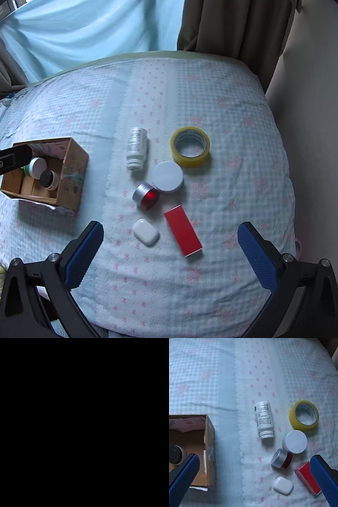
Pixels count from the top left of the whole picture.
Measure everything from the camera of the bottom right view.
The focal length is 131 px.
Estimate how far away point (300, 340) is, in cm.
53.7
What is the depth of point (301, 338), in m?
0.545
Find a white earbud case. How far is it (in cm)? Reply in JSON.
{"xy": [283, 485], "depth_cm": 31.3}
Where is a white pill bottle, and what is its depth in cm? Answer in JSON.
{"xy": [264, 419], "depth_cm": 34.3}
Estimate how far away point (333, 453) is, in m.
0.365
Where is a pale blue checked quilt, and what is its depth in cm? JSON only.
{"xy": [191, 377], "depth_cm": 40.7}
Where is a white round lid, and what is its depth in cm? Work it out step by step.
Position in the image: (295, 441)
Edge pixels: (295, 429), (295, 454)
Span in pixels = 454 - 429 = 25 px
Physical span ≈ 6.5 cm
Depth = focal length * physical span / span in pixels = 131 * 6.5 / 25 = 34.1 cm
